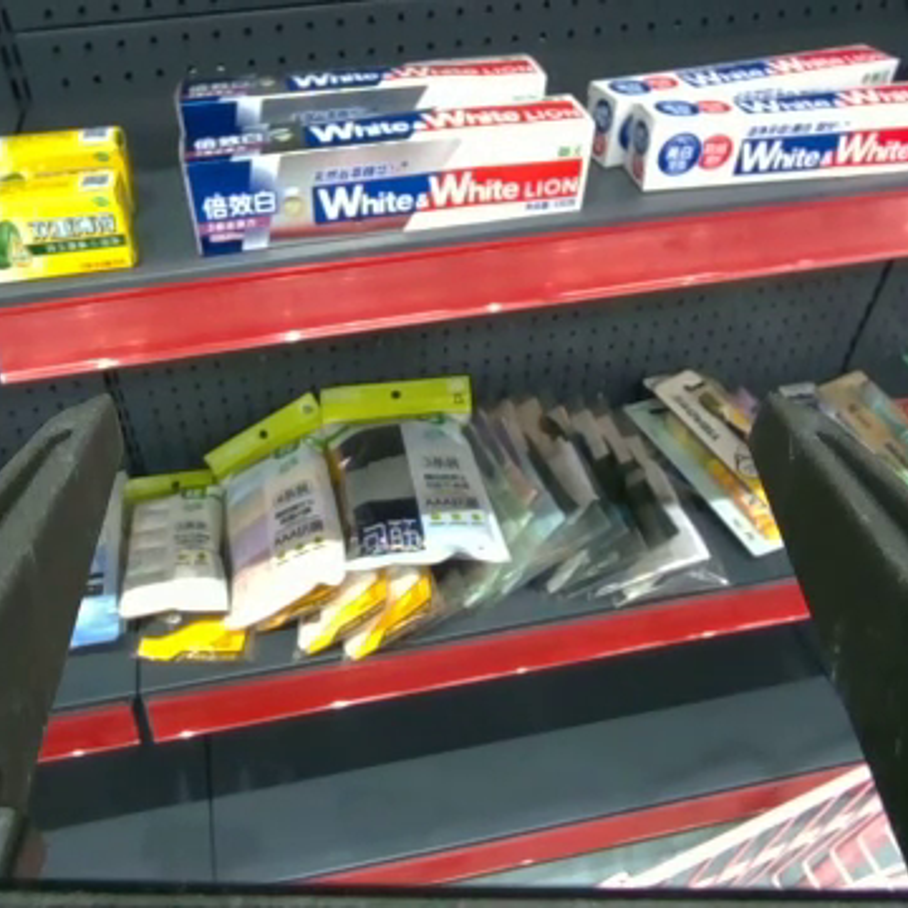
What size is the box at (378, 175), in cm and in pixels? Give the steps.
Actual size ≈ 22.5 cm
Opposite edges: (190, 198), (586, 150)
Size in pixels = sqrt((586 - 190)^2 + (198 - 150)^2) = 399 px
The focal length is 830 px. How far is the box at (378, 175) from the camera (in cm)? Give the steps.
Depth = focal length * actual size / size in pixels = 830 * 22.5 / 399 = 46.8 cm
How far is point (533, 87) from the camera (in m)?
0.518
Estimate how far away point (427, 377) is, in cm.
91.6
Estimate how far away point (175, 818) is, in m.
1.066
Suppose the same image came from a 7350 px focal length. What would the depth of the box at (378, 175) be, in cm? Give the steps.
Depth = focal length * actual size / size in pixels = 7350 * 22.5 / 399 = 414.5 cm
